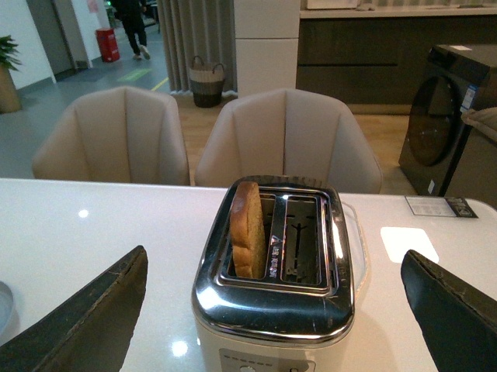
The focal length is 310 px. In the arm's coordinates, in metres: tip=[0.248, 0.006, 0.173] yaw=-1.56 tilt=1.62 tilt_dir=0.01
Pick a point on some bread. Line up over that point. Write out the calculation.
Bread: pixel (248, 229)
Going straight down, the gripper lands: below the picture
Error right in the picture ≈ -0.012 m
Error up in the picture ≈ 0.184 m
Picture right, in the arm's axes = (cos(yaw), sin(yaw)) = (cos(-1.56), sin(-1.56)) = (0.011, -1.000)
Picture up, in the arm's axes = (-sin(yaw), cos(yaw)) = (1.000, 0.011)
Move = error right × picture right + error up × picture up = -0.012 × (0.011, -1.000) + 0.184 × (1.000, 0.011) = (0.184, 0.014) m
Target = tip + move = (0.248, 0.006) + (0.184, 0.014) = (0.432, 0.020) m
Distance to move = √(0.184² + 0.014²) = 0.185 m
Lined up to begin with (within 0.02 m)? 0.185 ≥ 0.02, so no
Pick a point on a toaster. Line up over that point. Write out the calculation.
Toaster: pixel (277, 279)
Going straight down, the gripper lands: below the picture
Error right in the picture ≈ 0.015 m
Error up in the picture ≈ 0.142 m
Picture right, in the arm's axes = (cos(yaw), sin(yaw)) = (cos(-1.56), sin(-1.56)) = (0.011, -1.000)
Picture up, in the arm's axes = (-sin(yaw), cos(yaw)) = (1.000, 0.011)
Move = error right × picture right + error up × picture up = 0.015 × (0.011, -1.000) + 0.142 × (1.000, 0.011) = (0.142, -0.013) m
Target = tip + move = (0.248, 0.006) + (0.142, -0.013) = (0.390, -0.007) m
Distance to move = √(0.142² + (-0.013)²) = 0.143 m
Lined up to begin with (within 0.02 m)? 0.143 ≥ 0.02, so no
